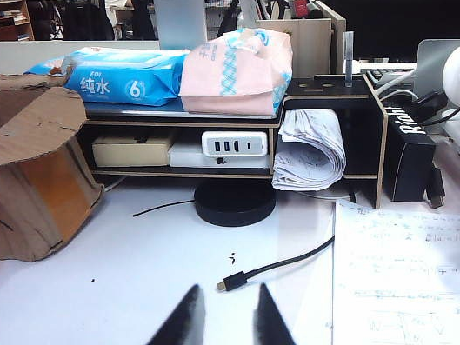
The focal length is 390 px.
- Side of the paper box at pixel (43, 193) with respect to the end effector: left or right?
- left
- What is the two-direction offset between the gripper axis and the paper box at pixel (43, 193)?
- left 20.9 centimeters; down 16.0 centimeters
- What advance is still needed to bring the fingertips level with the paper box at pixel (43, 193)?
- 22.3 centimeters
